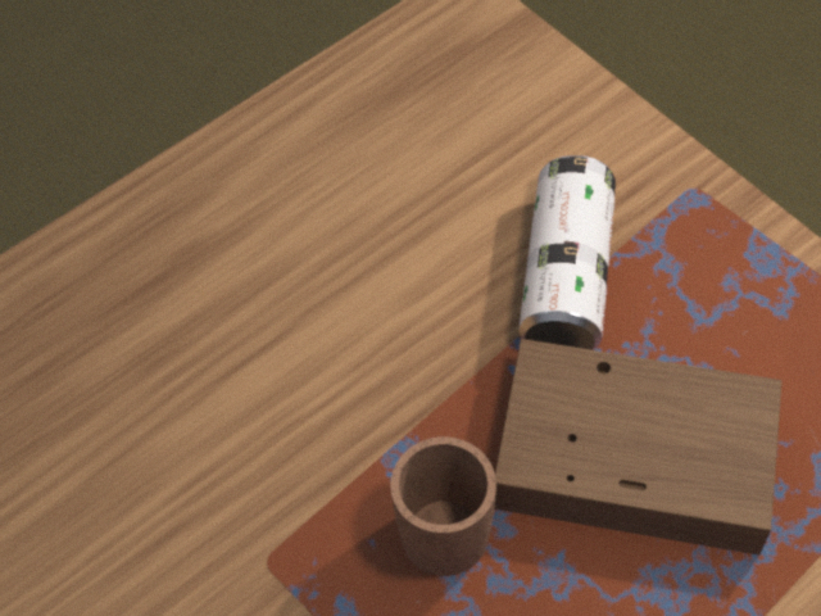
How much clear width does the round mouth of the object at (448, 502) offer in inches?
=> 2.0 inches
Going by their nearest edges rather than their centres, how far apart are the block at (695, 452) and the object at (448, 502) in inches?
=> 0.2 inches
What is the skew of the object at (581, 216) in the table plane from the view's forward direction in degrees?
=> 12 deg
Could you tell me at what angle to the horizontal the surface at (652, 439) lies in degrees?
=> 0 deg
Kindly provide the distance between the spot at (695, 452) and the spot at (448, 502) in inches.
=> 6.0 inches
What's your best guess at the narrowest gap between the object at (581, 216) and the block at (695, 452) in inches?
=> 0.3 inches
